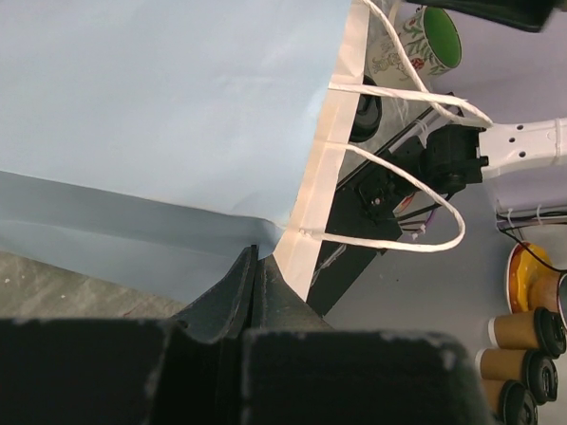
From where the picture was taken, point (316, 376) is about 3.1 cm away.
The z-distance from the camera to the lidded cups near (512, 363) is 62.8 cm.
Point (453, 168) is at a depth of 49.4 cm.
Point (229, 86) has a depth from the camera of 15.8 cm.
Compared with point (170, 330), point (394, 123) is farther from the lens by 61.3 cm.
Of point (327, 135) and point (498, 321), the shallower in depth is point (327, 135).
